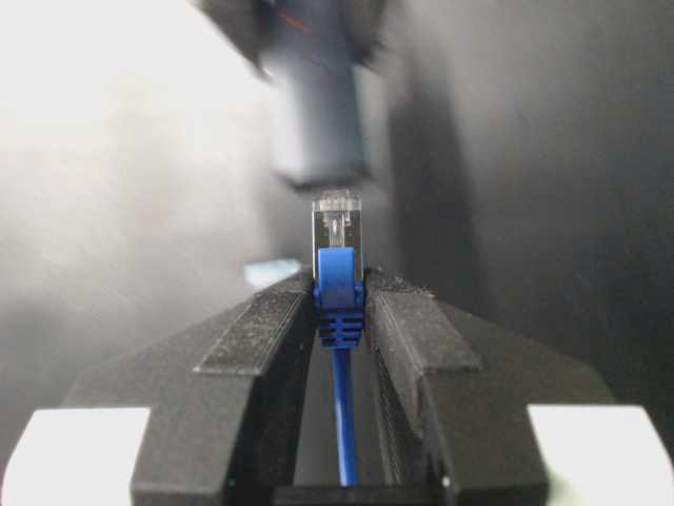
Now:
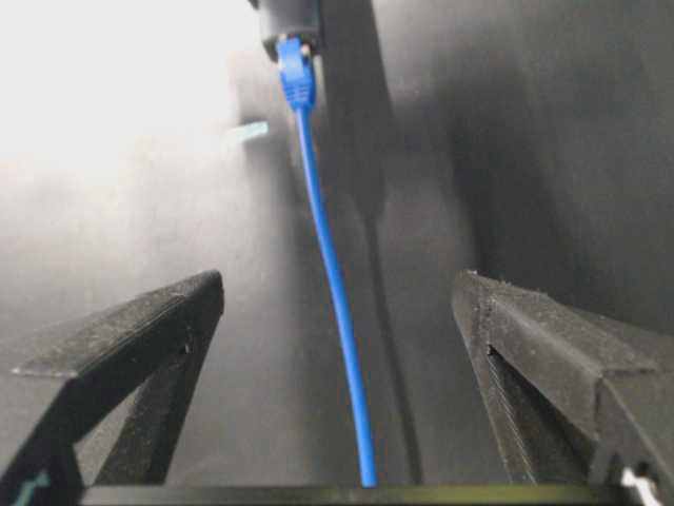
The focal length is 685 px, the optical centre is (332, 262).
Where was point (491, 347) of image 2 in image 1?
on the gripper
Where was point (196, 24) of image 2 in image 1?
[194, 108]
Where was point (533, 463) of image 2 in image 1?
on the gripper
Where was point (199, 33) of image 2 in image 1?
[197, 120]
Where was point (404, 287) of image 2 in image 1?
out of view
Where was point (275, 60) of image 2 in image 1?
[299, 195]
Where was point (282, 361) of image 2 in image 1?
out of view
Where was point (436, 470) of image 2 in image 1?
out of view
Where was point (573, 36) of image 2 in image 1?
out of view
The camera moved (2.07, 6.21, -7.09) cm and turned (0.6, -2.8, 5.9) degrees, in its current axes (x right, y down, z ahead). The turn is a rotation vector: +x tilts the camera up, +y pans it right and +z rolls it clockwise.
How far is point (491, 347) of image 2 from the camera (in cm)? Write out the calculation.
In image 1: it moves with the camera, so can't triangulate
Depth: about 14.0 cm
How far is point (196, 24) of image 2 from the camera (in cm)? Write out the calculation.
In image 1: (194, 108)
Lens distortion: small
With the camera's turn undone = (194, 108) rotated by (-0.6, 2.8, -5.9) degrees = (214, 130)
Disparity in y = 130 - 24 = 106 px
Pixels from centre = 130 - 262 = -132 px
Depth = (focal length * move down - pixels from centre * move ahead) / disparity = (685 * 6.21 - (-132) * (-7.09)) / 106 = (4253.85 - 935.88) / 106 = 3317.97 / 106 = 31.3 cm
